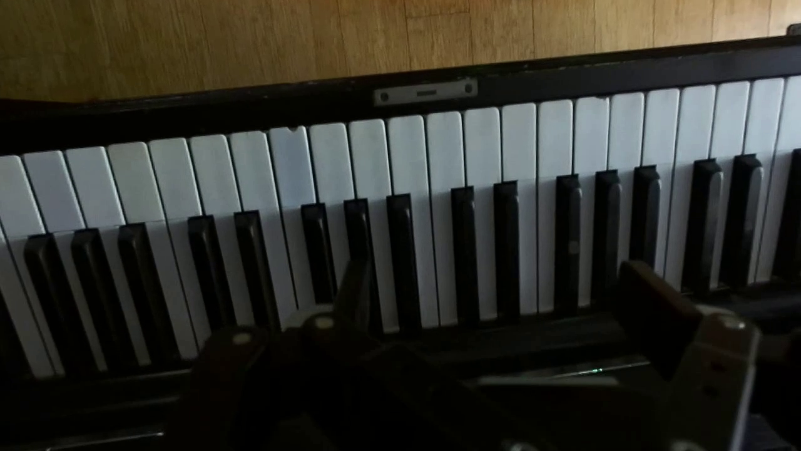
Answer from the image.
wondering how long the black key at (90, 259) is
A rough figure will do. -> 9 cm
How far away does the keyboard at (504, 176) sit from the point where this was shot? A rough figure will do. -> 30 cm
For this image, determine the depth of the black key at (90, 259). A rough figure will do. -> 28 cm
